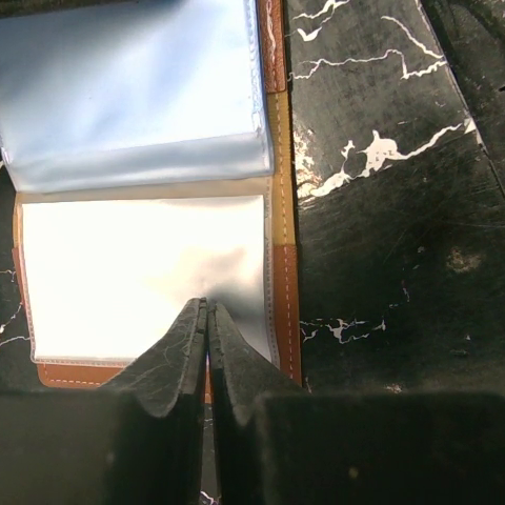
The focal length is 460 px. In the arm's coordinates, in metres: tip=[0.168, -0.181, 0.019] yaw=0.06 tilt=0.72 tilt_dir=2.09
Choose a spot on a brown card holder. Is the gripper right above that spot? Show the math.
Brown card holder: pixel (59, 374)
Spot straight below the gripper: (214, 304)
Offset right in the picture ≈ -0.063 m
Offset up in the picture ≈ -0.036 m
Picture right, in the arm's axes = (cos(yaw), sin(yaw)) = (cos(0.06), sin(0.06)) = (0.998, 0.060)
Picture up, in the arm's axes = (-sin(yaw), cos(yaw)) = (-0.060, 0.998)
Move = offset right × picture right + offset up × picture up = -0.063 × (0.998, 0.060) + (-0.036) × (-0.060, 0.998) = (-0.061, -0.040) m
Goal = tip + move = (0.168, -0.181) + (-0.061, -0.040) = (0.107, -0.221) m
Distance to move = √((-0.061)² + (-0.040)²) = 0.073 m
Lined up (within 0.02 m)? 0.073 ≥ 0.02, so no
